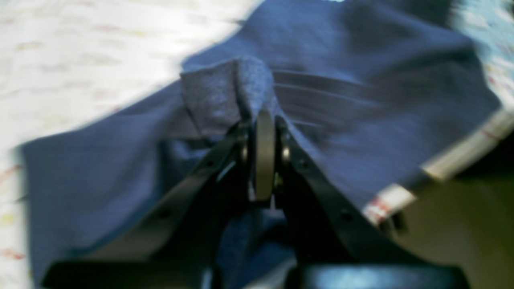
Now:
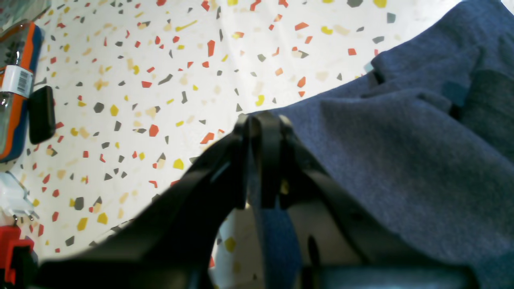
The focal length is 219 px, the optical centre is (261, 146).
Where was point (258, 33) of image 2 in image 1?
[45, 31]
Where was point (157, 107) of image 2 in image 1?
out of view
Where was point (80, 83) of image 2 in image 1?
out of view
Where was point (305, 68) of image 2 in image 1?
[109, 70]
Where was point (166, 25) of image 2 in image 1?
out of view
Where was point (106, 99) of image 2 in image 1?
out of view
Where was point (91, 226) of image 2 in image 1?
out of view
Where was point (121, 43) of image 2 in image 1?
out of view
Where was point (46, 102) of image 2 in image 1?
out of view
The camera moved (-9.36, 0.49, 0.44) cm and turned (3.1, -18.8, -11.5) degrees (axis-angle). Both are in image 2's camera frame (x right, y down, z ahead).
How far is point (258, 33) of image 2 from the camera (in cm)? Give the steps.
Match in image 1: (45, 31)
Lens distortion: too large to triangulate
Estimated depth ≈ 24.0 cm
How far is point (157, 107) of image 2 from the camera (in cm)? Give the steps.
Match in image 1: out of view, so can't triangulate
Estimated depth ≈ 24.7 cm
